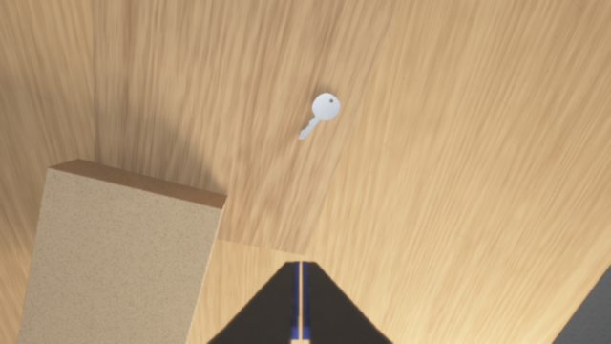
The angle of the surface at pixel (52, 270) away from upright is 74 degrees.
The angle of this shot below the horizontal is 63 degrees.
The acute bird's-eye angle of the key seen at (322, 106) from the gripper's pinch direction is 51 degrees.
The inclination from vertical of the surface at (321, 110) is 90 degrees.
